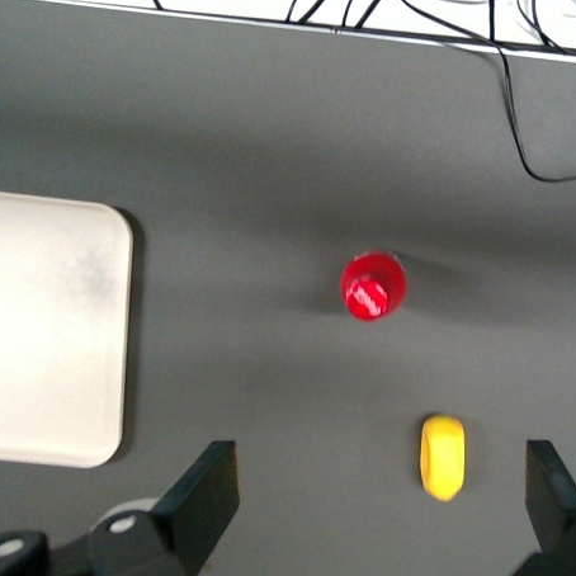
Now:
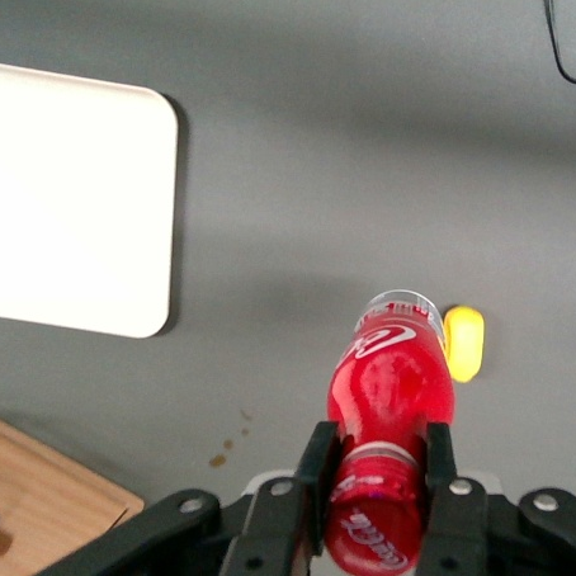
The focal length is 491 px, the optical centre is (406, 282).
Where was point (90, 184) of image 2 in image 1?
[39, 302]
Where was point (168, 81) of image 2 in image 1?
[123, 195]
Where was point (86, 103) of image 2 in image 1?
[38, 219]
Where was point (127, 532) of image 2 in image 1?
on the gripper
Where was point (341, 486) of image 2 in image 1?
moved
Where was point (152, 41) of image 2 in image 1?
[108, 155]
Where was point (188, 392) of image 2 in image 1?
hidden
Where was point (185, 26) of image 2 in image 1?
[142, 139]
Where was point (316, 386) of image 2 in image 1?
[286, 509]
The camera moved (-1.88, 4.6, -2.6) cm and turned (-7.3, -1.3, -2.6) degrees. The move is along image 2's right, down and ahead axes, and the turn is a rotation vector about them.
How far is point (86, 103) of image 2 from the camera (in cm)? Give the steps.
Match in image 1: (38, 219)
Lens distortion: too large to triangulate
Estimated depth ≈ 50.0 cm
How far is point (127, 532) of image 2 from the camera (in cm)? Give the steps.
Match in image 1: it moves with the camera, so can't triangulate
Estimated depth ≈ 9.4 cm
